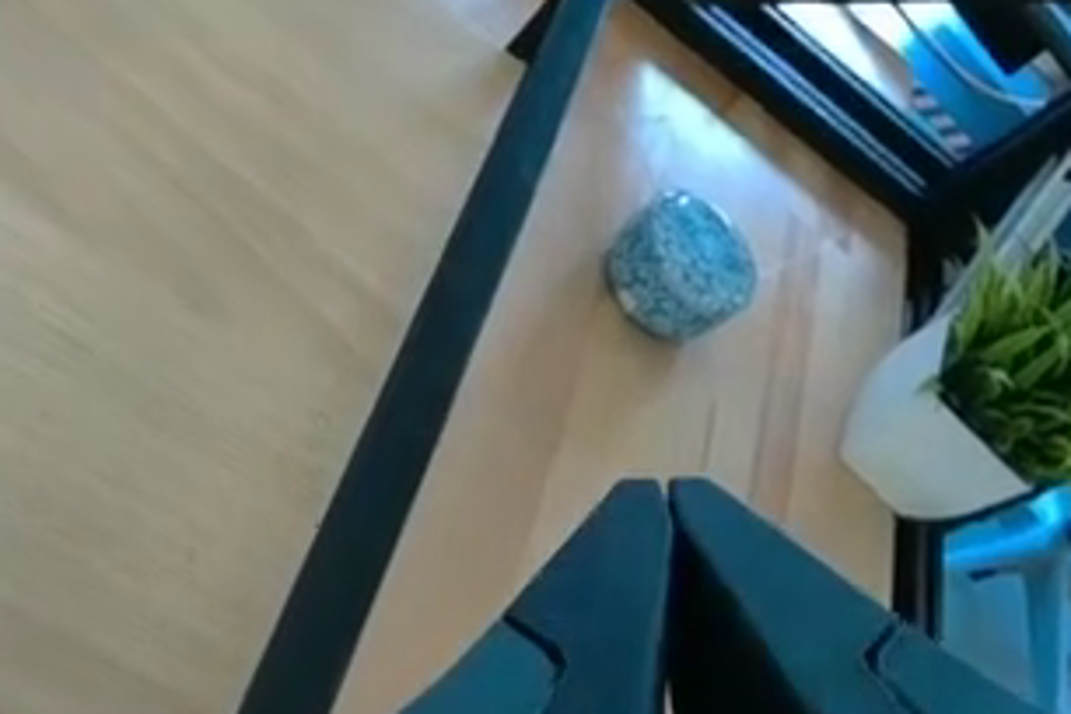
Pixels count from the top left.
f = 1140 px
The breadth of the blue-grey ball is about 0.064m.
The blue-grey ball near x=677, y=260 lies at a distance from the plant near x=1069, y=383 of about 0.169m.
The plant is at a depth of 0.464m.
